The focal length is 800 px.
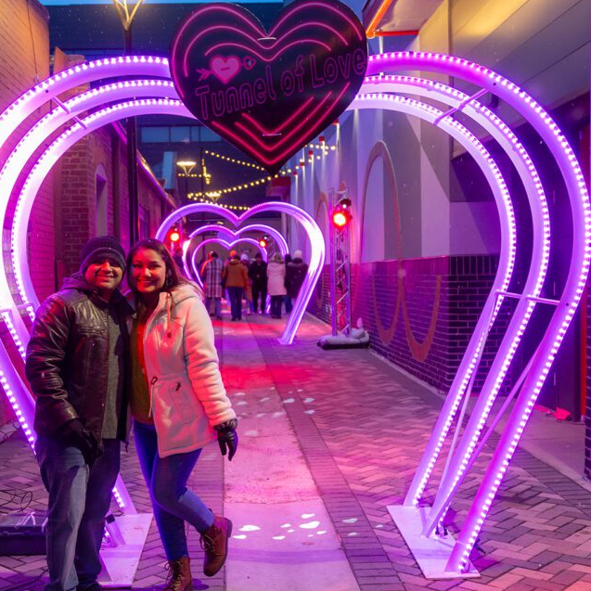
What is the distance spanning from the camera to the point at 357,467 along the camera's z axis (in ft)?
21.1

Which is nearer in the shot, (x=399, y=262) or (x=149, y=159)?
(x=399, y=262)

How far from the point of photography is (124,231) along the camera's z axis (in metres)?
18.2

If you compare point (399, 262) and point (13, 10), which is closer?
point (13, 10)

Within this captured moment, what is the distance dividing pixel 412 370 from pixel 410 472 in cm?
507

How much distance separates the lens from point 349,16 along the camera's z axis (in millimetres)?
3646

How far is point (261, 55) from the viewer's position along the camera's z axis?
3768 mm

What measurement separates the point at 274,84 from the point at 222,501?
3089 millimetres

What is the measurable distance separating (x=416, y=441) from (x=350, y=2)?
12.4 meters

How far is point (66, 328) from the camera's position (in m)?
3.46

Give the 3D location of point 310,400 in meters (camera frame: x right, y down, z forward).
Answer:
(0.18, 1.24, 9.47)

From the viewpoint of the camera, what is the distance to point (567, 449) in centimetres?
679

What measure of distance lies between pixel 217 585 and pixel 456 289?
5.89 meters

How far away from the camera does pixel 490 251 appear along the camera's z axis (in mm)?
9351

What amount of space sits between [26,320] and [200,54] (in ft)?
21.8

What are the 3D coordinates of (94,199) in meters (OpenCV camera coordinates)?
(-3.10, -1.48, 12.16)

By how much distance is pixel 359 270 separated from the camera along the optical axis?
16.2 metres

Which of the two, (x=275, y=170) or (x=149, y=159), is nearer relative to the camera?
(x=275, y=170)

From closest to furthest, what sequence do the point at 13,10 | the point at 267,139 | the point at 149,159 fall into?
the point at 267,139 < the point at 13,10 < the point at 149,159

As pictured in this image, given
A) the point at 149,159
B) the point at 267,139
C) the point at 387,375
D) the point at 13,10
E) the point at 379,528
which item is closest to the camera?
the point at 267,139

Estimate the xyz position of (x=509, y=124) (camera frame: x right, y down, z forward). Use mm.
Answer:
(2142, -1708, 8029)

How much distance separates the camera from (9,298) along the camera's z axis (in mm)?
4296

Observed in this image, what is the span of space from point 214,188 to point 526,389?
51.1 meters
